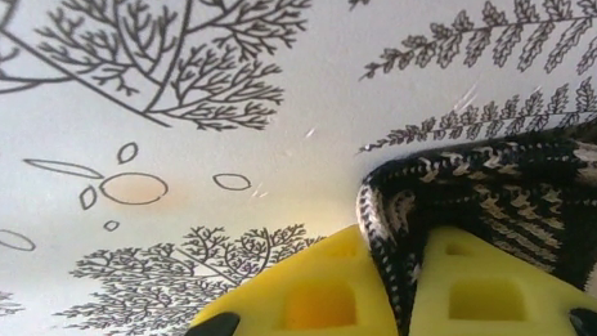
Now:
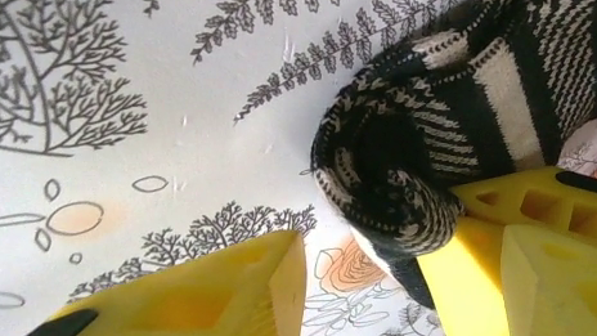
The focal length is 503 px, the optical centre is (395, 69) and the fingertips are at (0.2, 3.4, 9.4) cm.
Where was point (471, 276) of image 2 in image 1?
out of view
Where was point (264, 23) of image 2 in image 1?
[463, 63]
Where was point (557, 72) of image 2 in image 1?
out of view
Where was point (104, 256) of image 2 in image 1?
[141, 233]
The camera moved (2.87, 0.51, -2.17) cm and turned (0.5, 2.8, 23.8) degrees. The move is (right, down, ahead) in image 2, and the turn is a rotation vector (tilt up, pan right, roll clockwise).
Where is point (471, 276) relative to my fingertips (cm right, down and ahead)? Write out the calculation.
In image 1: out of view, so can't triangulate
Depth ≈ 12.3 cm
Right of the camera = (x − centre x) × depth ÷ focal length = (471 − 395) × 12.3 ÷ 503 = 1.9 cm
Down from the camera = (y − centre y) × depth ÷ focal length = (276 − 69) × 12.3 ÷ 503 = 5.1 cm
Offset = (right, down, depth) − fingertips = (1.9, 5.1, 12.3) − (0.2, 3.4, 9.4) = (1.7, 1.7, 2.9) cm
Between the fingers? no
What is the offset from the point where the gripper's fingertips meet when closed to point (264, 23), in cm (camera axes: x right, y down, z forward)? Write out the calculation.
In image 1: (463, 63)
Lens distortion: small
With the camera's turn undone = (463, 63) rotated by (-0.5, -2.8, -23.8) degrees = (432, 46)
Disparity in x = 432 − 264 = 168 px
Pixels from centre = 432 − 395 = 37 px
Depth = (focal length × move right − pixels from centre × move ahead) ÷ disparity = (503 × 2.87 − 37 × (-2.17)) ÷ 168 = (1443.61 − (-80.29)) ÷ 168 = 1523.9 ÷ 168 = 9.1 cm
Right of the camera = (x − centre x) × depth ÷ focal length = (264 − 395) × 9.1 ÷ 503 = -2.4 cm
Down from the camera = (y − centre y) × depth ÷ focal length = (23 − 69) × 9.1 ÷ 503 = -0.8 cm
Offset = (right, down, depth) − fingertips = (-2.4, -0.8, 9.1) − (0.2, 3.4, 9.4) = (-2.6, -4.2, -0.3) cm
Between the fingers? no
